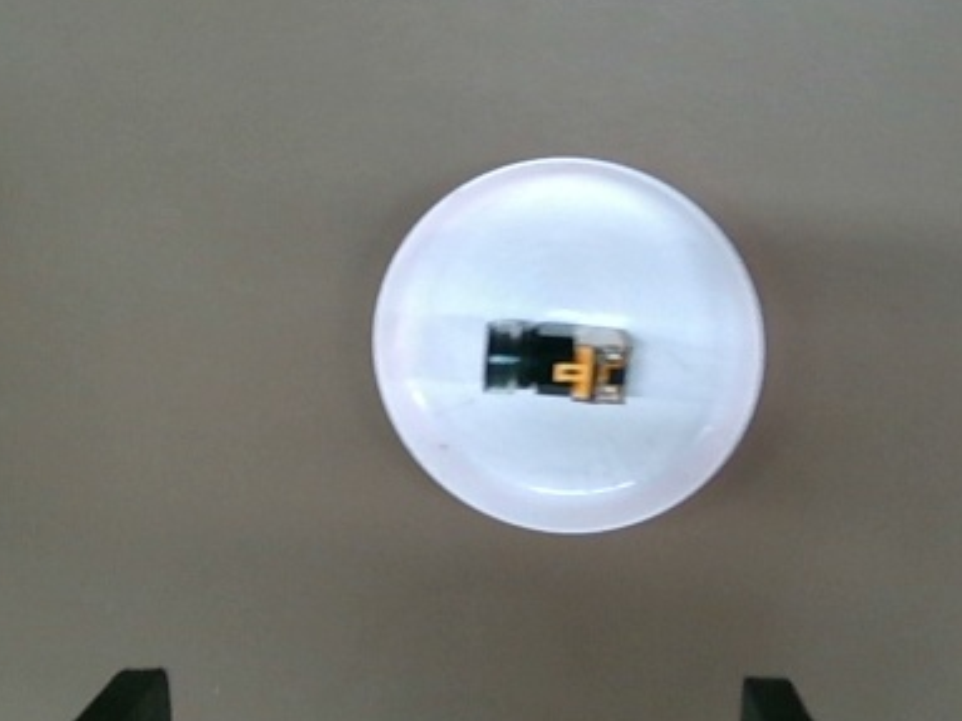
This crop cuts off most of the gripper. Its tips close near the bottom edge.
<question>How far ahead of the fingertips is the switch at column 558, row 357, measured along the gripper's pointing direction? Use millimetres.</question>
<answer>287 millimetres</answer>
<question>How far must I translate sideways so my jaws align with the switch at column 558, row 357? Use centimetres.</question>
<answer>right 3 centimetres</answer>
